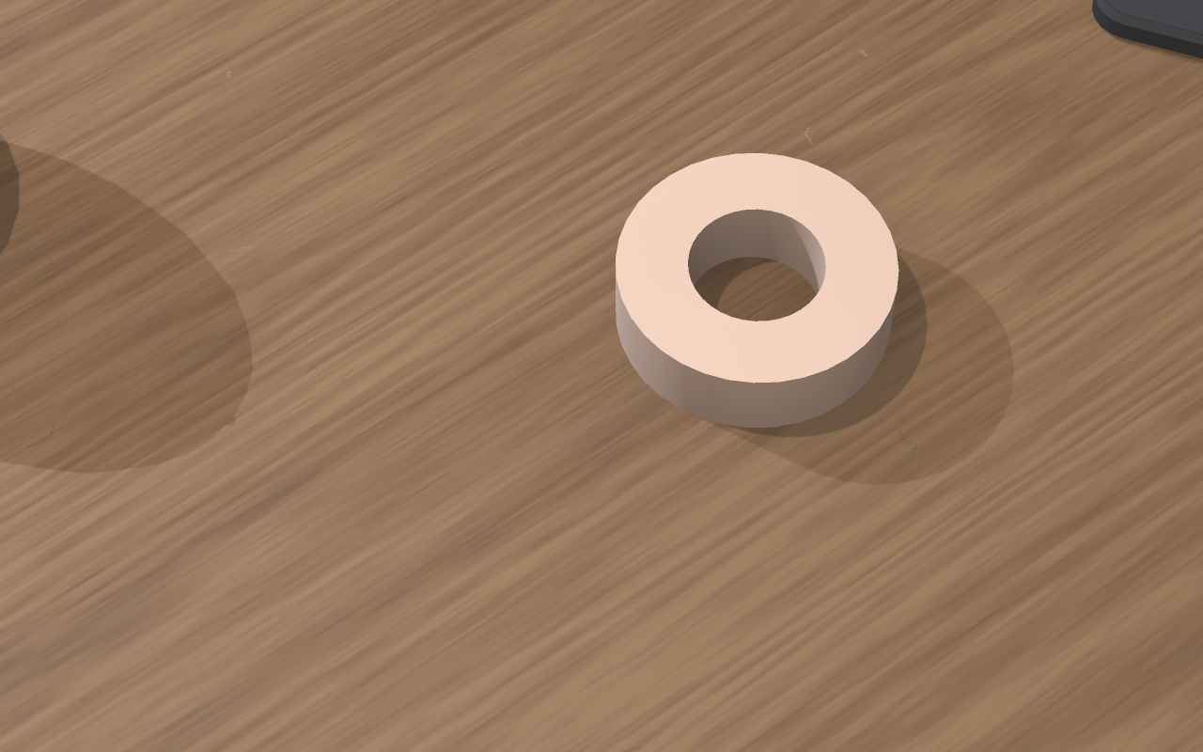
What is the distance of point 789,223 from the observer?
60.8 cm

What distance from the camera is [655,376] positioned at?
596mm

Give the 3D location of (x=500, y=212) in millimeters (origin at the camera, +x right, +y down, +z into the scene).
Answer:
(-25, -40, 631)

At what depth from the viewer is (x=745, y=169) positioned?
0.613 metres

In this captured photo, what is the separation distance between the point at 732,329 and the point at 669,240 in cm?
2.9

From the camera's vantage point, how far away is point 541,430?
596 mm

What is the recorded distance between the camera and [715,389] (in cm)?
58.6

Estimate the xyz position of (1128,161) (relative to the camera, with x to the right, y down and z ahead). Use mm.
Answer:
(130, -53, 638)

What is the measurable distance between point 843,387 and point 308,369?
0.410 ft

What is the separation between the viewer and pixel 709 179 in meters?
0.612

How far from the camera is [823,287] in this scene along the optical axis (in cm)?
59.4

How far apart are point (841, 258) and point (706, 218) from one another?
33mm

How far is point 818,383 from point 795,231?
0.140 feet

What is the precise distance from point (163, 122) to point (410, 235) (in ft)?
0.238

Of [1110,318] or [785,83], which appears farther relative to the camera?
[785,83]

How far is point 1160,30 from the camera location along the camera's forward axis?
0.652 meters

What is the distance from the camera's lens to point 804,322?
58.9cm

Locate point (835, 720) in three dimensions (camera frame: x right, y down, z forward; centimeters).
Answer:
(5.0, 7.4, 55.5)

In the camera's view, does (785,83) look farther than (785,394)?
Yes
